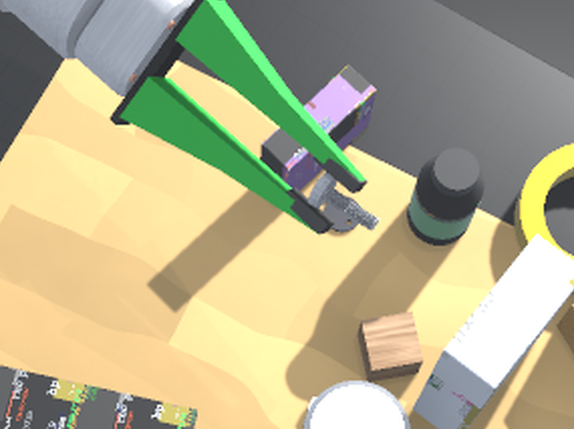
1. What's the distance from my viewpoint to pixel (274, 158)?
Approx. 107.4 centimetres
2. How much distance separates the camera from pixel (117, 240)?
Approx. 112.0 centimetres
3. Estimate how far from the lens pixel (236, 337) is.
Approx. 110.0 centimetres
4. Along the viewing direction, how far away is the block located at (389, 347)?
Approx. 106.4 centimetres
5. Depth to pixel (9, 45), please.
Approx. 116.9 centimetres
